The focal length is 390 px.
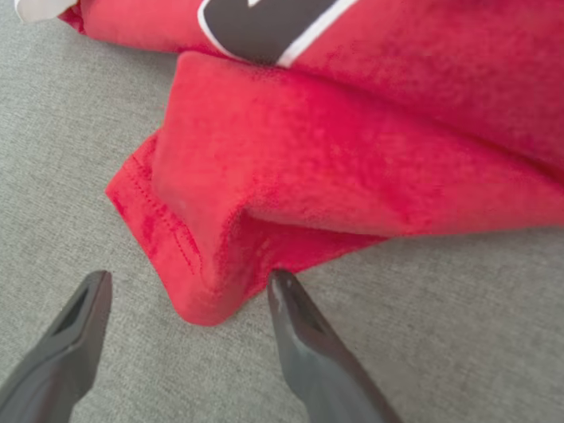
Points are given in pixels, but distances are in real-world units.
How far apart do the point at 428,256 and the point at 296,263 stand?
35mm

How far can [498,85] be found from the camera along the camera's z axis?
0.243 ft

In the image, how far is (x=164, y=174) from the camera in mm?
97

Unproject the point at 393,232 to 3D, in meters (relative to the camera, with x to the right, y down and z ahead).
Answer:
(0.025, 0.005, 0.094)

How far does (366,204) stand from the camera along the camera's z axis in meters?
0.089

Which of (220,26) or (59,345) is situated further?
(220,26)

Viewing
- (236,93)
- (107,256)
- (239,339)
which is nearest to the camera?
(236,93)

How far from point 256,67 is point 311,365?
2.71 inches

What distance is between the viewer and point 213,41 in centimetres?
10.6

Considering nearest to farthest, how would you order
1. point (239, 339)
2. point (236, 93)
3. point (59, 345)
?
point (59, 345), point (236, 93), point (239, 339)

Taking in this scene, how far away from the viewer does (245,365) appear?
0.109 m

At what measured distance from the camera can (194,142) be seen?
0.301ft

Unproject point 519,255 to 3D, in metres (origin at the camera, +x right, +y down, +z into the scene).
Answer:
(0.060, 0.011, 0.111)

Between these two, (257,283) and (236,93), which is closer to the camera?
(236,93)

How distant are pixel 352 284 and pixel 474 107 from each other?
0.180 feet

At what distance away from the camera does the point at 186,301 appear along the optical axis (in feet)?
0.350

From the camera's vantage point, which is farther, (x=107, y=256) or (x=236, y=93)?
(x=107, y=256)

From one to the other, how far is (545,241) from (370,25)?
0.074m

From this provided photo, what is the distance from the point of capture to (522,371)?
9.9 cm

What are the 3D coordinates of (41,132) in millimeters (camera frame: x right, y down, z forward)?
(-112, -38, 169)

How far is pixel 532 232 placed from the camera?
0.113m

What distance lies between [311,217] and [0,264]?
135mm

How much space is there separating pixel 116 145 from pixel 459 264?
0.128 metres
